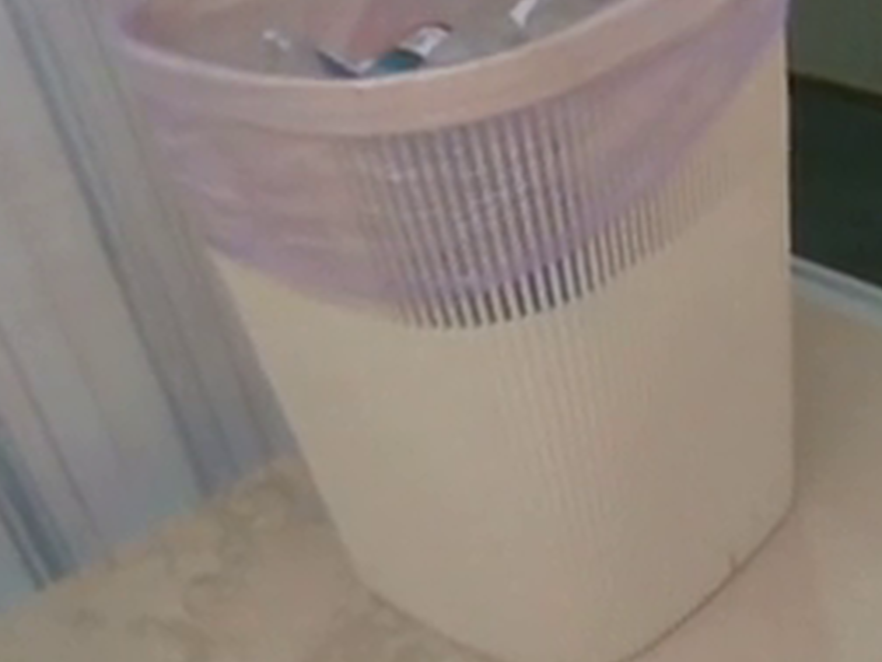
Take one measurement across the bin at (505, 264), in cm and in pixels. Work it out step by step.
Real size ≈ 24.1 cm
Opposite edges: (221, 270), (784, 263)
Size in the image = √((784 - 221)² + (270 - 263)²) = 563 px
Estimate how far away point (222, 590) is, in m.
0.739
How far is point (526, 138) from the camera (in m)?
0.474
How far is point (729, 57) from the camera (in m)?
0.514
